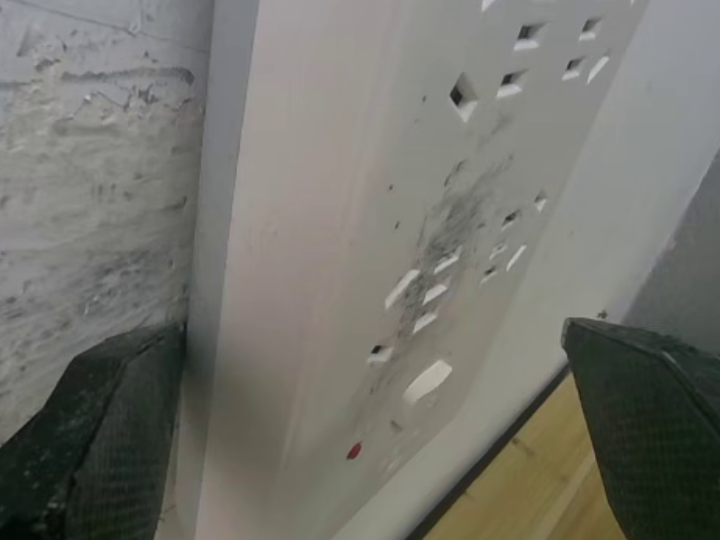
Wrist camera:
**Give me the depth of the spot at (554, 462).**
0.429m

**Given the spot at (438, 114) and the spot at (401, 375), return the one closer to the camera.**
The spot at (438, 114)

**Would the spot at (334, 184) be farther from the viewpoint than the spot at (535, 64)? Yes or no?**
No

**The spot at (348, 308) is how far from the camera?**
0.084m

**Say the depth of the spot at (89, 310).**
0.088m

